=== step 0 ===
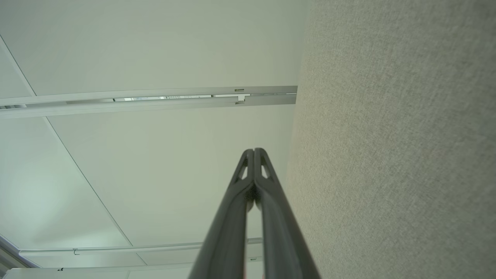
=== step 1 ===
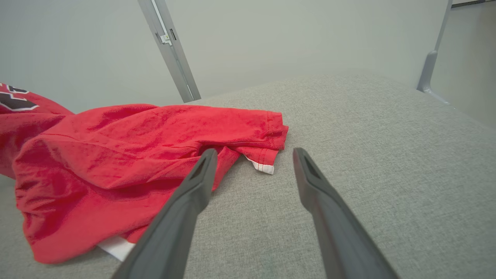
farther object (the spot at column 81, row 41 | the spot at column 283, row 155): The spot at column 81, row 41
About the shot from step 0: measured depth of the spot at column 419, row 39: 131 millimeters
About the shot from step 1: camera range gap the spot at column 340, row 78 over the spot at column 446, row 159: 197 millimeters
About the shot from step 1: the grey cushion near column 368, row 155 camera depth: 213 millimeters
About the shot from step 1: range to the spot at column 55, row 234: 184 millimeters
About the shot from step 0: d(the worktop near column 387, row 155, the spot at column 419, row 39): 92 millimeters
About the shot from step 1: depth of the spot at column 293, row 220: 173 millimeters
